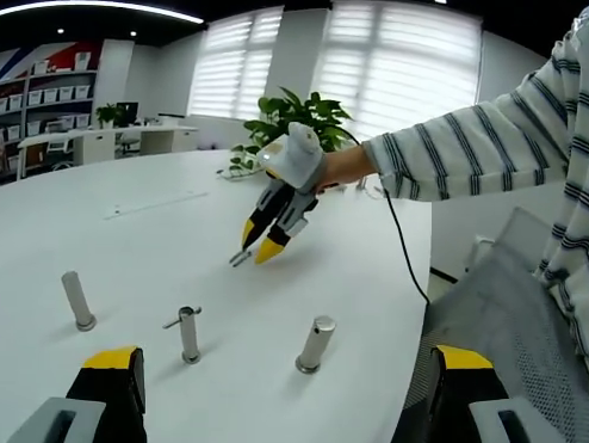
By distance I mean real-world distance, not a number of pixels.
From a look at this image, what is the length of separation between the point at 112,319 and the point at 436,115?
2.62 meters

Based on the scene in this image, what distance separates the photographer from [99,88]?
130.53 inches

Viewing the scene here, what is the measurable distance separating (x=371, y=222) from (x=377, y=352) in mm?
495

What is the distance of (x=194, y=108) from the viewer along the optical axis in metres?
3.74

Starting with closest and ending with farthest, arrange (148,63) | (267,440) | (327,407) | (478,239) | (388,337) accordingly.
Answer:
(267,440), (327,407), (388,337), (478,239), (148,63)

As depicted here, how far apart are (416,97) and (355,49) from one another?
84.3 centimetres

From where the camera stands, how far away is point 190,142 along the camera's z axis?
124.87 inches

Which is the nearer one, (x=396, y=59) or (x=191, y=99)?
(x=396, y=59)

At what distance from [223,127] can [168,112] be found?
167.8 cm

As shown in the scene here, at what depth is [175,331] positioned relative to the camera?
0.746ft

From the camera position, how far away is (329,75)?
2.46 m

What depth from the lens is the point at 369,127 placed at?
2.38 m

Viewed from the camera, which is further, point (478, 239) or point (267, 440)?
point (478, 239)

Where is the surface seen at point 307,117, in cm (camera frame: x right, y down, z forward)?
(5.0, -39.0, 89.2)

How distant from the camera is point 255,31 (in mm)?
2828

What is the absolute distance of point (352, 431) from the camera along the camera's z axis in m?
0.16

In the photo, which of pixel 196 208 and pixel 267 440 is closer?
pixel 267 440

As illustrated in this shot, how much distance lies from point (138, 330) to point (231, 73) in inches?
152.11

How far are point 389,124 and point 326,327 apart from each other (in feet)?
8.16

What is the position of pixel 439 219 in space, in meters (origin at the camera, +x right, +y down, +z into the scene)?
(1.387, -0.047, 2.137)

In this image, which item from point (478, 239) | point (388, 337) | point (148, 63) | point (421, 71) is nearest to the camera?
point (388, 337)

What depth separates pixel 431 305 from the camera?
36.9 centimetres

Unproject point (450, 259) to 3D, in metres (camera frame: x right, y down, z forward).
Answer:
(1.534, 0.342, 2.124)
